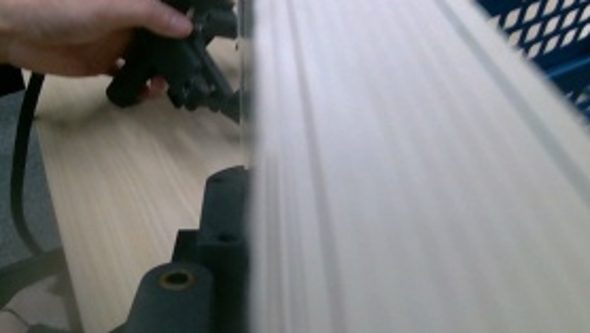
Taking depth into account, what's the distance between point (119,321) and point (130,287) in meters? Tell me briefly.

That's roughly 0.022 m.

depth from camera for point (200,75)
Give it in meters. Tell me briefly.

Estimated at 0.315 m.

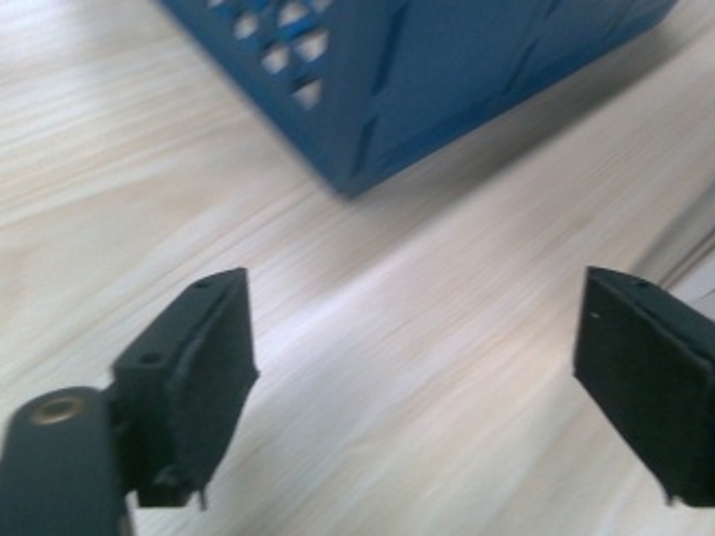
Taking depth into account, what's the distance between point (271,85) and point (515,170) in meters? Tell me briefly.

That's roughly 0.102 m.

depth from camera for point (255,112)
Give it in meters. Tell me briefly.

Estimated at 0.190 m.

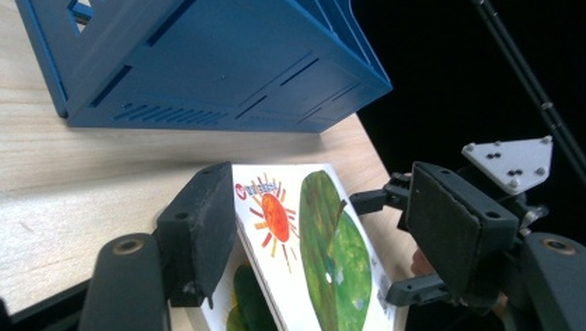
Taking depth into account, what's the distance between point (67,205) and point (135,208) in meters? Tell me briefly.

That's roughly 0.023 m.

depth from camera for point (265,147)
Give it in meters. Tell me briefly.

Estimated at 0.223 m.

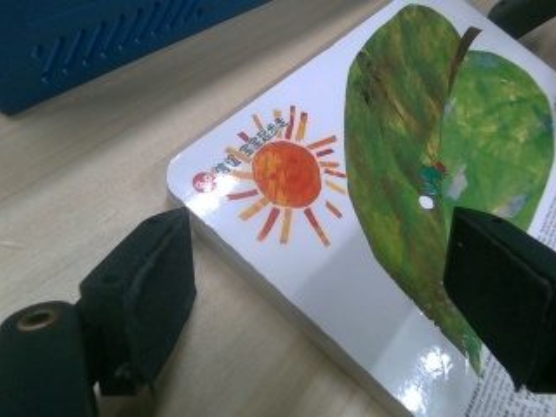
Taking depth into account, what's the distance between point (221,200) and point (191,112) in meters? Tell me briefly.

That's roughly 0.043 m.

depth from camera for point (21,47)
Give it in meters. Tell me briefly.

Estimated at 0.094 m.

